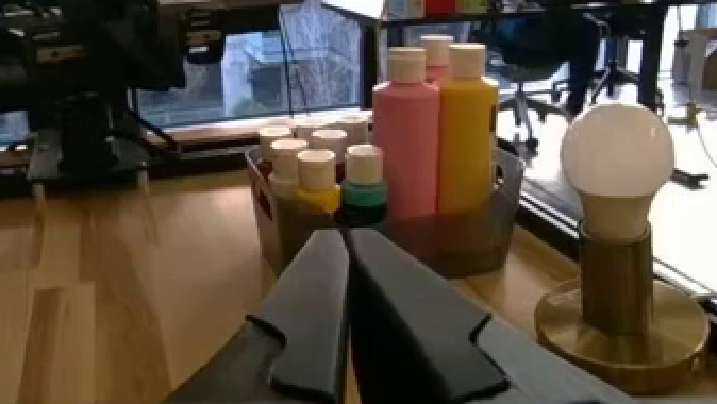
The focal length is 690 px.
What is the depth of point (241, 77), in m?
3.573
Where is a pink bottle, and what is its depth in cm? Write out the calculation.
Position in the image: (407, 96)
Endpoints: (405, 47), (405, 217)
Span in pixels = 217 - 47 = 170 px
True span: about 12.5 cm
Distance = focal length * true span / span in pixels = 690 * 12.5 / 170 = 50.7 cm
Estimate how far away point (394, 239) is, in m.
0.494
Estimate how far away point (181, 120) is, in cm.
356.7
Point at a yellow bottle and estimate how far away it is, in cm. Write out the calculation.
Position in the image: (469, 90)
Endpoints: (466, 43), (469, 209)
Span in pixels = sqrt((469 - 466)^2 + (209 - 43)^2) = 166 px
True span: about 12.5 cm
Distance = focal length * true span / span in pixels = 690 * 12.5 / 166 = 52.0 cm
